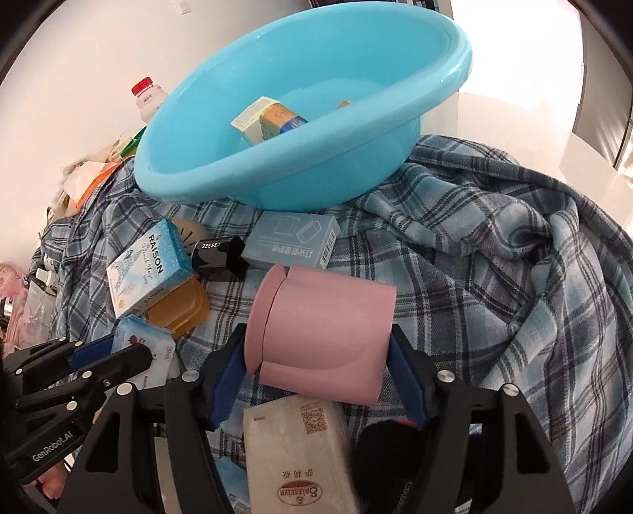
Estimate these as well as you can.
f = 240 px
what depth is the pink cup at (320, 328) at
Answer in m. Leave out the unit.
0.103

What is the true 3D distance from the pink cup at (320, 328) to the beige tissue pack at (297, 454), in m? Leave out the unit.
0.068

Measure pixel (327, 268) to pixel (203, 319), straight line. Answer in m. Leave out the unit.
0.108

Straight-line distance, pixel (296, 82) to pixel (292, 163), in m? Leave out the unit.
0.275

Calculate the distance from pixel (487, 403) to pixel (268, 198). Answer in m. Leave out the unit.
0.176

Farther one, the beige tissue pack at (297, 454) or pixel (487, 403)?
beige tissue pack at (297, 454)

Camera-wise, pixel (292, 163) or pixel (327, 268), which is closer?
pixel (292, 163)

